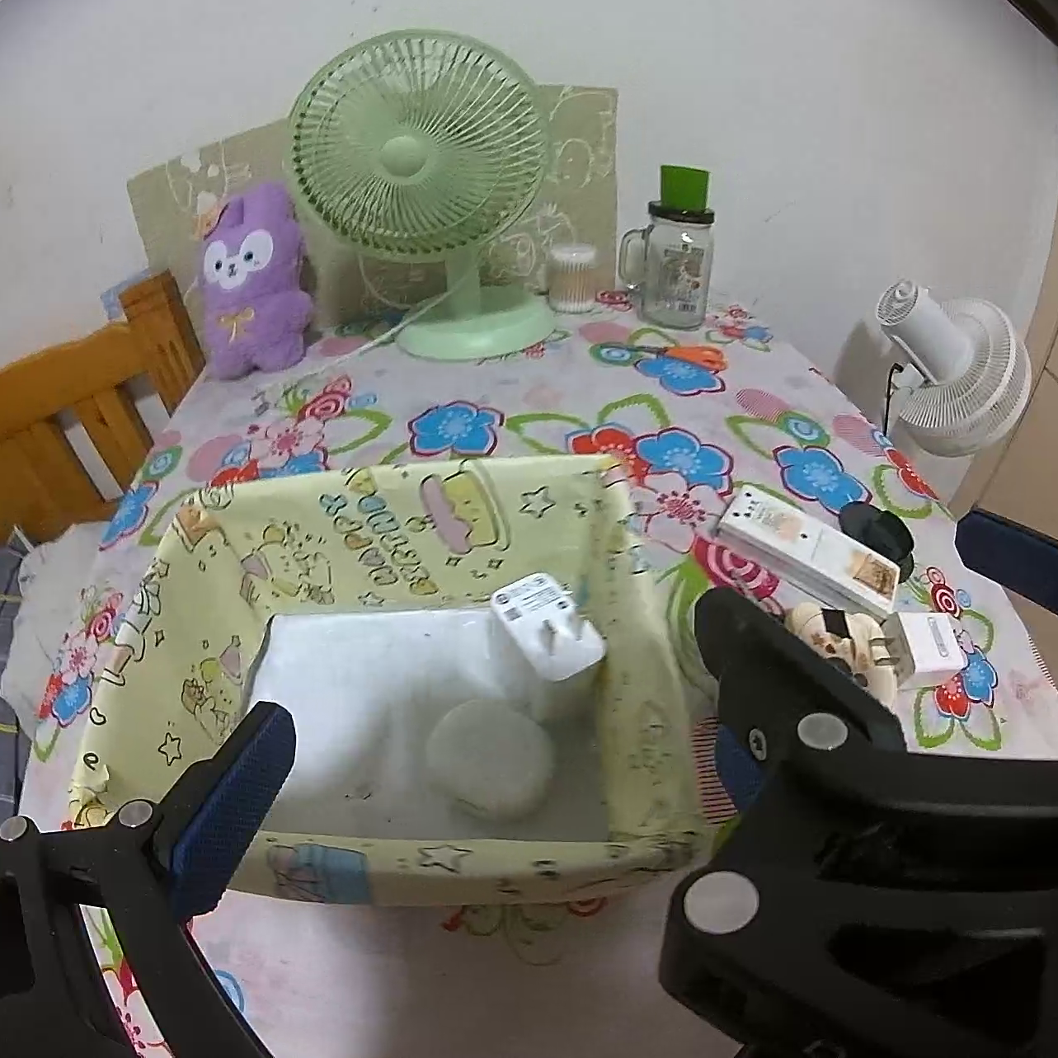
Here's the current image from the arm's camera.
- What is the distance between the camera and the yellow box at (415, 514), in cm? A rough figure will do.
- around 22 cm
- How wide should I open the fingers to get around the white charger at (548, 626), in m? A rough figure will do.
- around 0.03 m
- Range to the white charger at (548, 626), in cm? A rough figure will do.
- around 19 cm
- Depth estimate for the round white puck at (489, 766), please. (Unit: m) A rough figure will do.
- around 0.19 m
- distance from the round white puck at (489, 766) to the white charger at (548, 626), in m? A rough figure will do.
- around 0.06 m
